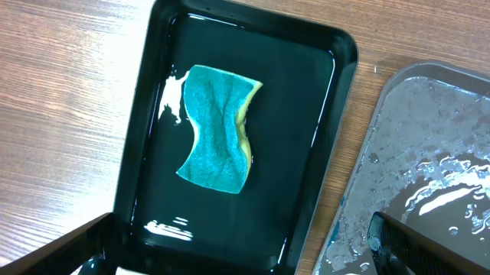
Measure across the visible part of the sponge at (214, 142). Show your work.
Real size ~ 11.2 cm
Edge pixels: (209, 188), (224, 71)
Apparent size = sqrt((224 - 209)**2 + (188 - 71)**2) = 118 px
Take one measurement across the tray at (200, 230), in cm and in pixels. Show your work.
Real size ~ 19.2 cm
Edge pixels: (128, 125), (327, 165)
Apparent size = sqrt((327 - 128)**2 + (165 - 125)**2) = 203 px
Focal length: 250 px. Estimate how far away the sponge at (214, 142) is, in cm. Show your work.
Depth = focal length * real size / apparent size = 250 * 11.2 / 118 = 23.7 cm
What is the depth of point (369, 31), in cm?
25.3
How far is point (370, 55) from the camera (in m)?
0.256
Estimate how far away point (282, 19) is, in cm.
21.9
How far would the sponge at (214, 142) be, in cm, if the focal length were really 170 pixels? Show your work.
Depth = focal length * real size / apparent size = 170 * 11.2 / 118 = 16.1 cm
